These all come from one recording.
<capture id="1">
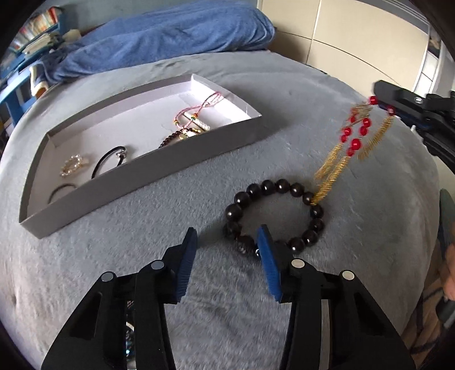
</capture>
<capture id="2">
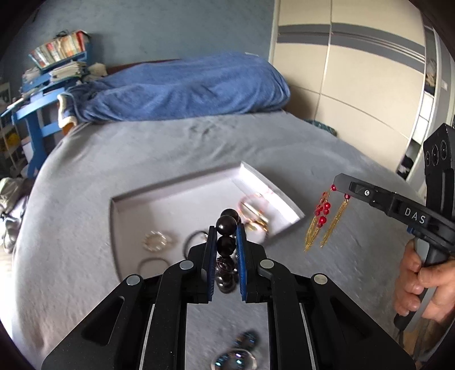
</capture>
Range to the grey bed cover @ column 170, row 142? ~54.1cm
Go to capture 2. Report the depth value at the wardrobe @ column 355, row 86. ~91.0cm
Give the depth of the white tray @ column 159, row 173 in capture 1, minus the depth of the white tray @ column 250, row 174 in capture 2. -23.0cm
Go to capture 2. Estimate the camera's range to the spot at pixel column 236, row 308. ~18.3cm
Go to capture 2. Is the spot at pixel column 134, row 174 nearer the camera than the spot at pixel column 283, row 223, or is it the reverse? the spot at pixel column 283, row 223
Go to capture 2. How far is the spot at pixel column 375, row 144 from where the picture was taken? ~92.7cm
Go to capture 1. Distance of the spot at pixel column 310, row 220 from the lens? ~14.4cm
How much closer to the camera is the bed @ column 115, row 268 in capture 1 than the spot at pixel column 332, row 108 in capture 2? 109.7cm
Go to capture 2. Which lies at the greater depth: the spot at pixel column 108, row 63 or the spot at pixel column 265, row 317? the spot at pixel column 108, row 63
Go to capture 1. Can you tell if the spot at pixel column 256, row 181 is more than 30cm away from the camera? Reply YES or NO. NO
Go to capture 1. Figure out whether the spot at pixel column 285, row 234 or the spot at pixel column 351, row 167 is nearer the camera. the spot at pixel column 285, row 234
